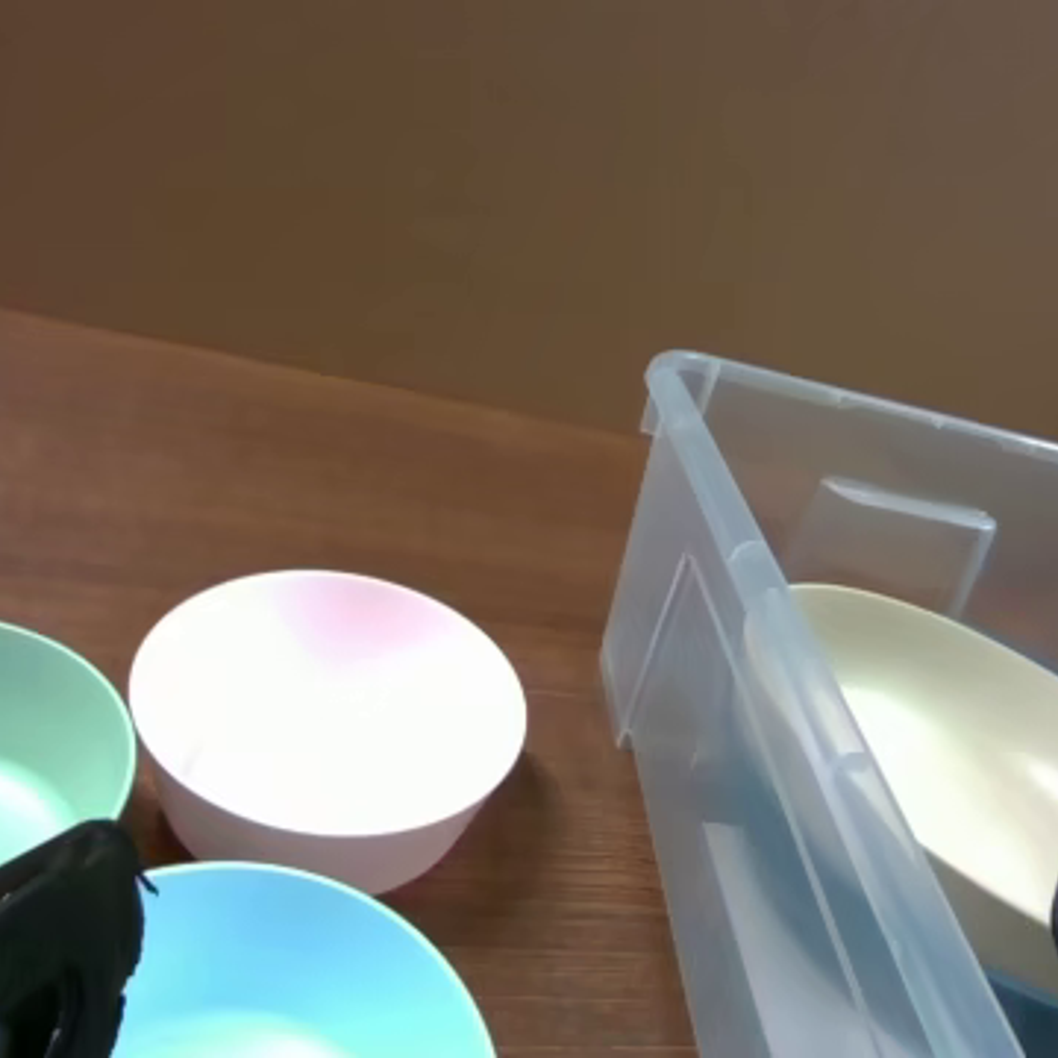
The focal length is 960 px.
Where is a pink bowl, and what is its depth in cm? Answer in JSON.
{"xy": [324, 695], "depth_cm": 34.4}
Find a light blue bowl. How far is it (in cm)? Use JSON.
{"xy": [286, 971], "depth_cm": 23.9}
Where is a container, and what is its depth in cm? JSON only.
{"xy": [815, 483], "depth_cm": 41.9}
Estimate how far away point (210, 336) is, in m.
0.573
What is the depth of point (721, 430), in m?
0.400
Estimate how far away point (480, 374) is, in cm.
61.1
